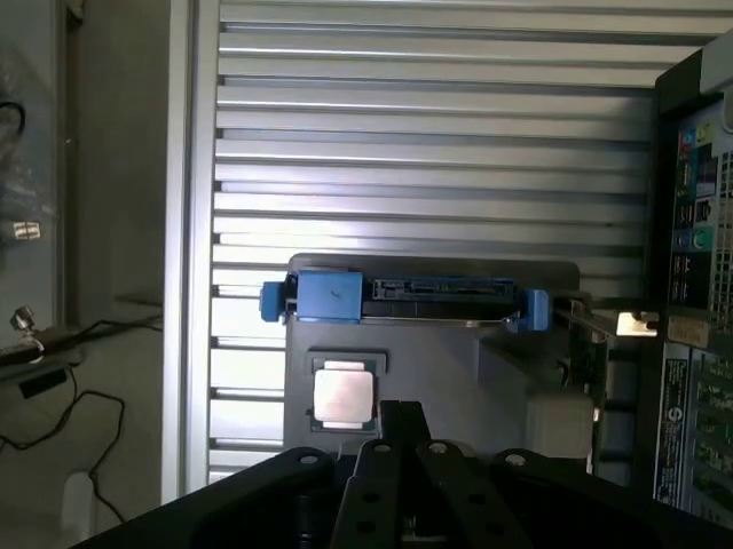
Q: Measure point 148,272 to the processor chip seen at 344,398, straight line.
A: It's about 1026 millimeters.
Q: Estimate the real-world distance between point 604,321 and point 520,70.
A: About 202 millimeters apart.
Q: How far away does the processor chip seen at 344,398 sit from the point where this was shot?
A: Maybe 322 millimeters.
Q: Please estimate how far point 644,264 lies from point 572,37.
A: About 177 millimeters.
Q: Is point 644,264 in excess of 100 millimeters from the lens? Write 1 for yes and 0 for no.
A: 1
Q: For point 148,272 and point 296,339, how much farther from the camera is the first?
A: It's 843 millimeters farther away.
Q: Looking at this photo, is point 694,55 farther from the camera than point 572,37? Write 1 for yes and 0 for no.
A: 0
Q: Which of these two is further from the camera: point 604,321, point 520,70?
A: Point 520,70 is further.
